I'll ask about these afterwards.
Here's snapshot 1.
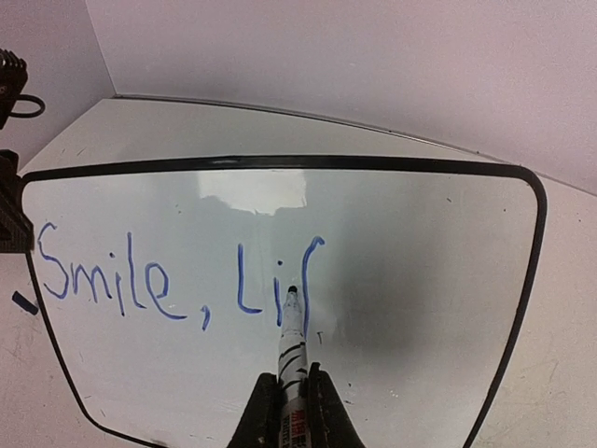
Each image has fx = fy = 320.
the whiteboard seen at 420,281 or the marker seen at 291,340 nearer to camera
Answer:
The marker
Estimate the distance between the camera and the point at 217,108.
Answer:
Approx. 0.57 meters
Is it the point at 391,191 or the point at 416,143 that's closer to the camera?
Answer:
The point at 391,191
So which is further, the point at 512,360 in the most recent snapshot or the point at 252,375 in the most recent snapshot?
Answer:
The point at 512,360 in the most recent snapshot
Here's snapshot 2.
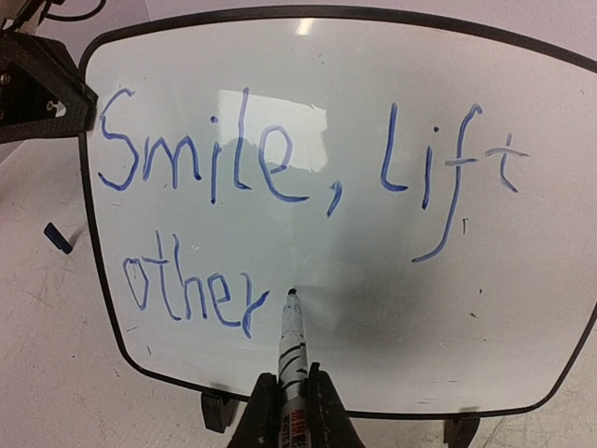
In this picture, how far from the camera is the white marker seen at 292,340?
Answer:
Approx. 0.11 meters
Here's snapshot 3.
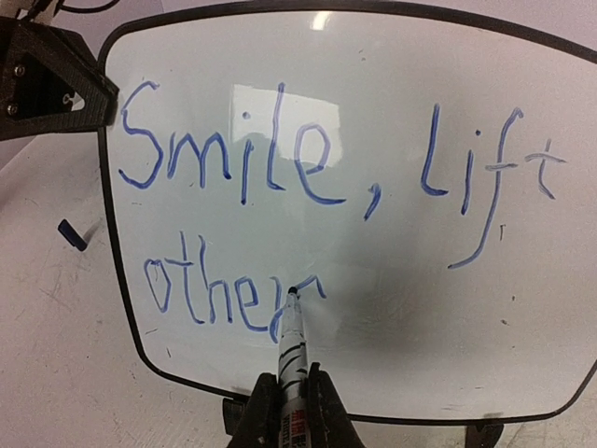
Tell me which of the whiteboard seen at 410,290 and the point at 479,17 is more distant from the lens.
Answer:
The whiteboard seen at 410,290
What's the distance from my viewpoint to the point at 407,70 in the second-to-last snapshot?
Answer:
Approx. 0.11 meters
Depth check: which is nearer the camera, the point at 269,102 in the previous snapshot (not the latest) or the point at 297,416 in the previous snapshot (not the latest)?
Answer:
The point at 297,416 in the previous snapshot (not the latest)
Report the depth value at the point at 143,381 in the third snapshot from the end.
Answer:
Approx. 0.17 meters
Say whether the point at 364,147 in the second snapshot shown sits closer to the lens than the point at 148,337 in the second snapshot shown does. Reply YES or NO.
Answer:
YES
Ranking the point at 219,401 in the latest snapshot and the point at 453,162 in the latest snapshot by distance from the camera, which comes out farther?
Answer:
The point at 219,401 in the latest snapshot
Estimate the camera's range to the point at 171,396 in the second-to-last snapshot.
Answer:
Approx. 0.20 meters
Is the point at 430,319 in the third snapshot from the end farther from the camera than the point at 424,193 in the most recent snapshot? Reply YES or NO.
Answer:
YES
